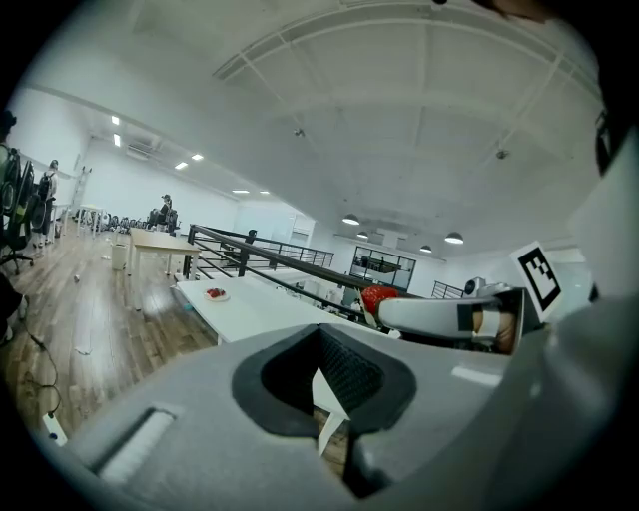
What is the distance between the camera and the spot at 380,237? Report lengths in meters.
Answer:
7.186 meters
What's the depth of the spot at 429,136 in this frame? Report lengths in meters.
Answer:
2.139 meters
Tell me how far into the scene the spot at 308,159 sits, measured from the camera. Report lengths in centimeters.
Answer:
389.7 centimeters
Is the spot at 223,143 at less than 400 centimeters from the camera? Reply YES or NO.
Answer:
YES
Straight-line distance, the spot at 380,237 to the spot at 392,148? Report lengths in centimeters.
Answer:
486.9 centimeters
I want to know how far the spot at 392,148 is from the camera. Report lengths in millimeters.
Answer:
2850 millimeters
